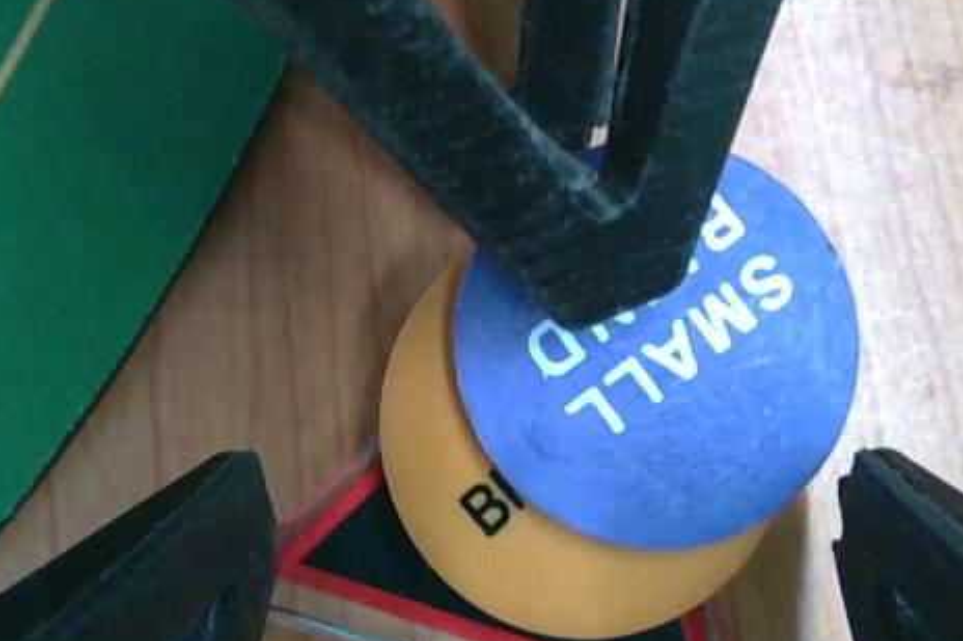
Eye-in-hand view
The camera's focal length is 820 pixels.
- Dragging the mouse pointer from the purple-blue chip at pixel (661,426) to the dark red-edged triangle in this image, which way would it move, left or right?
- Left
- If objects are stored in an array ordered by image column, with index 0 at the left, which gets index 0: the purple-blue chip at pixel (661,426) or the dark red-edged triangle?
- The dark red-edged triangle
